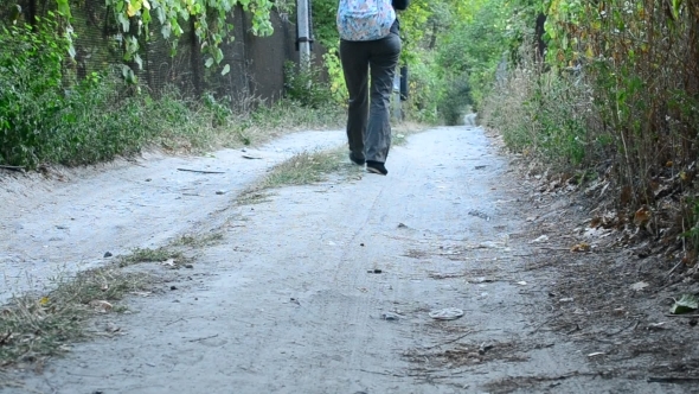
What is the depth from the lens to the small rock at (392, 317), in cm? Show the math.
Edge pixels: (381, 316), (401, 317)
Physical span across the line of sight ~ 7.9 cm
Span in pixels = sqrt((401 - 381)**2 + (317 - 316)**2) = 20 px
Focal length ~ 1000 px
Depth = focal length * physical span / span in pixels = 1000 * 7.9 / 20 = 395.0 cm
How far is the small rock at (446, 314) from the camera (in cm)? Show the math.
Edge pixels: (428, 315), (464, 312)
Physical span across the line of sight ~ 13.6 cm
Span in pixels = sqrt((464 - 428)**2 + (315 - 312)**2) = 36 px
Depth = focal length * physical span / span in pixels = 1000 * 13.6 / 36 = 377.8 cm
